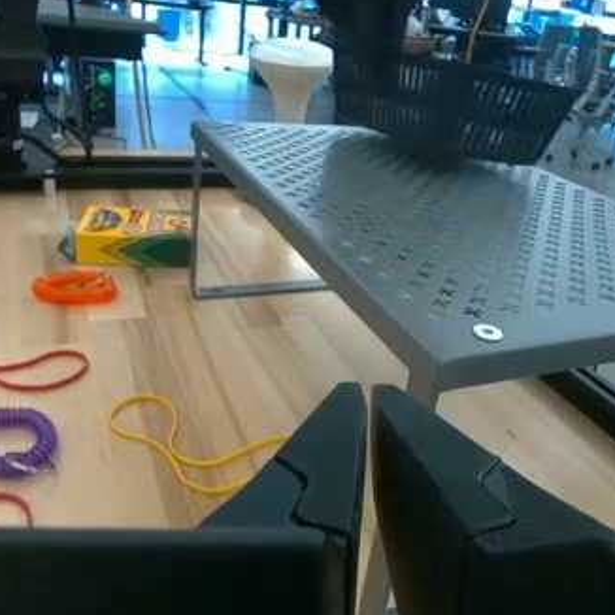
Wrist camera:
Query: How far away from the viewer does the yellow Crayola box sit (cm)?
Result: About 52 cm.
Query: Work out how long the yellow Crayola box is. Report lengths in cm.
Result: About 9 cm.
